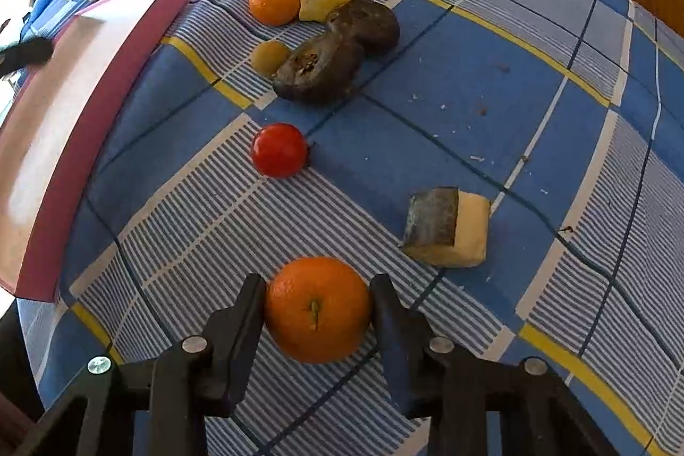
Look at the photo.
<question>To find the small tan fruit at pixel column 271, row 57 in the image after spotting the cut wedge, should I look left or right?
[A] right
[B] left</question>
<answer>B</answer>
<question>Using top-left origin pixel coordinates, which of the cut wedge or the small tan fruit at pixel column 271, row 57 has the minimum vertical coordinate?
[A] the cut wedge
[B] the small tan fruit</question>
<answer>B</answer>
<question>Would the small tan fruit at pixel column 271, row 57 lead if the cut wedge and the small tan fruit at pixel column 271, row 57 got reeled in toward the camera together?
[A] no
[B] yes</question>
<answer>A</answer>
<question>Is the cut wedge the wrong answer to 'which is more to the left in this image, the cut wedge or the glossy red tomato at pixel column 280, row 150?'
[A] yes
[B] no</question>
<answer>A</answer>
